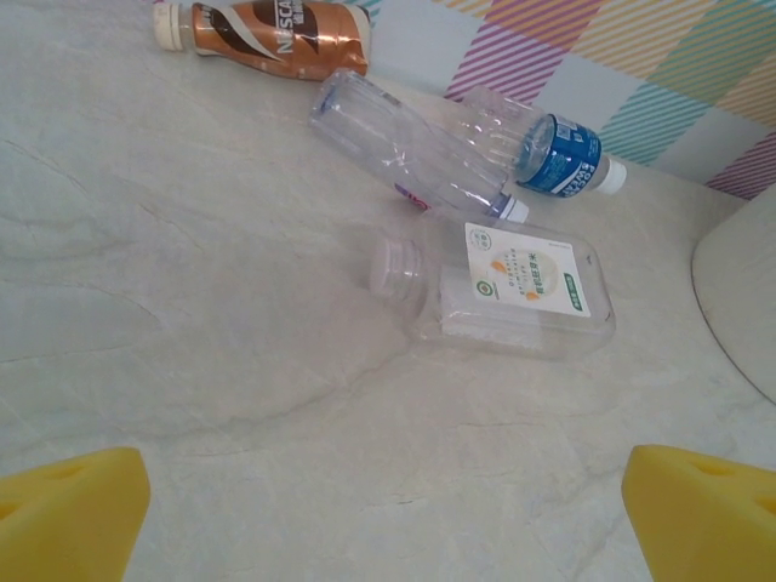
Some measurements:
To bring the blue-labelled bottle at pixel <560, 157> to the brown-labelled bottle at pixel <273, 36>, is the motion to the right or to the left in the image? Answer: Left.
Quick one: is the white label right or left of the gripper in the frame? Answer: Right.
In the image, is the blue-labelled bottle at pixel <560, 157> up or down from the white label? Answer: Up.
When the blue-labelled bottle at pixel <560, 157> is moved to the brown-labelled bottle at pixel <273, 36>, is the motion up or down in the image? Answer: Up.
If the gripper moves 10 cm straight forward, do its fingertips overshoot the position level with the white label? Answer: No.
